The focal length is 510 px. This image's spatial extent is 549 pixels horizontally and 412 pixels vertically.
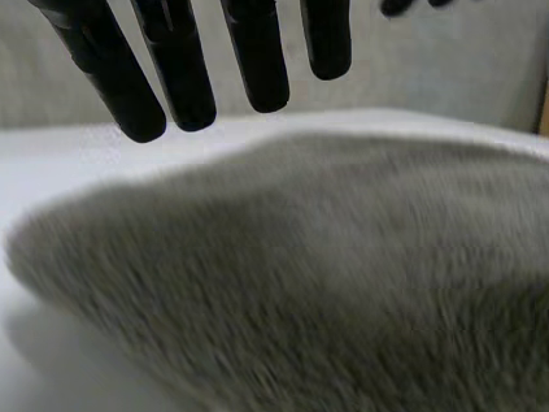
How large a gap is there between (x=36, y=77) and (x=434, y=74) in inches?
28.51

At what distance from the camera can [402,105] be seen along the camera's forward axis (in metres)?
1.00

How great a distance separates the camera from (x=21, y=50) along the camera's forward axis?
0.63 metres

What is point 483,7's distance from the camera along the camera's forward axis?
3.456 feet

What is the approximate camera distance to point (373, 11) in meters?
0.90

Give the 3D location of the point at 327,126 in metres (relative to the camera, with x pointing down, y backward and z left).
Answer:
(-0.115, -0.745, -0.078)

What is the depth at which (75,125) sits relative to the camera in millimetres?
678

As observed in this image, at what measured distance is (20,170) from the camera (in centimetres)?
45.1

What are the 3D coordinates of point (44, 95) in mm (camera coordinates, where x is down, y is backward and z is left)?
(-133, -652, 275)

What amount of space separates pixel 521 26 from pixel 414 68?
36.7 cm

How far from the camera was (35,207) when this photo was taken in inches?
14.23

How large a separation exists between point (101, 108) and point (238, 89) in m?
0.20

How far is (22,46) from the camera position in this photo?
2.053 ft

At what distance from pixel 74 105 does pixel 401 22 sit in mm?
593

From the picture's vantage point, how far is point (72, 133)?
2.074ft

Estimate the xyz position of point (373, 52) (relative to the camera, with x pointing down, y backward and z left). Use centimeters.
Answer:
(-27.7, -92.1, -17.9)
